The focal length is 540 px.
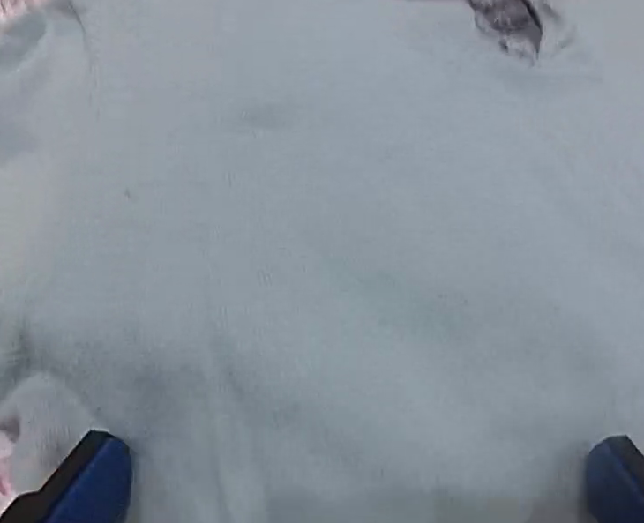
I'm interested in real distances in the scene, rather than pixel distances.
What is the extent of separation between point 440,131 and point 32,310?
11.4 cm

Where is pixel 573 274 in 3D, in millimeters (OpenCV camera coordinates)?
(61, 3, 122)

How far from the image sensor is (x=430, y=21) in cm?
16.3

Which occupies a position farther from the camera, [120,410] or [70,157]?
[70,157]

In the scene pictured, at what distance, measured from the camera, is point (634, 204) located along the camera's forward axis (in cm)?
13.3

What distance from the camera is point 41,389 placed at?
110 millimetres

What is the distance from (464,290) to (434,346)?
15 mm

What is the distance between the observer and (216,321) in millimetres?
115

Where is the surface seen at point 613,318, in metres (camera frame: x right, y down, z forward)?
(0.070, 0.013, 0.117)

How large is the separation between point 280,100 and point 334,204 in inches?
1.52

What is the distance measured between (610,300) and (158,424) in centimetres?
10.8

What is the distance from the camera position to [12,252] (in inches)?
4.80

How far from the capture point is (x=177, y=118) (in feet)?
0.475

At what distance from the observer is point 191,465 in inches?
4.10

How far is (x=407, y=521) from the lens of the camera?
0.099 m

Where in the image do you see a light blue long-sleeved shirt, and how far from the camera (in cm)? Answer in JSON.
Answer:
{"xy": [402, 282], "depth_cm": 12.0}

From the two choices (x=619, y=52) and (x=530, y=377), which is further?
(x=619, y=52)

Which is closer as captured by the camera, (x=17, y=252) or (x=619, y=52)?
(x=17, y=252)
